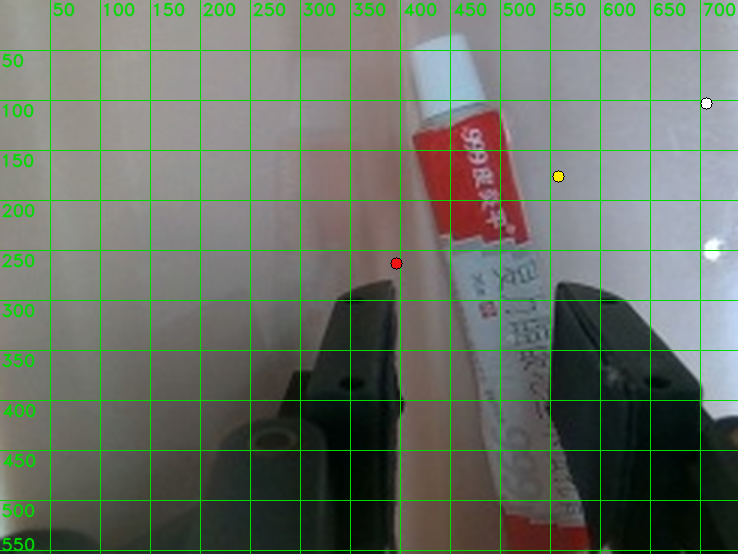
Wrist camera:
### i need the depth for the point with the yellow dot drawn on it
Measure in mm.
155 millimeters

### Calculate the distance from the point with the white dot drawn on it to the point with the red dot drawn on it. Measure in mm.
80 millimeters

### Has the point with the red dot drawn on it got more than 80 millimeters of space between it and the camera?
yes

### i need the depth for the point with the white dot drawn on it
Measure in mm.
143 millimeters

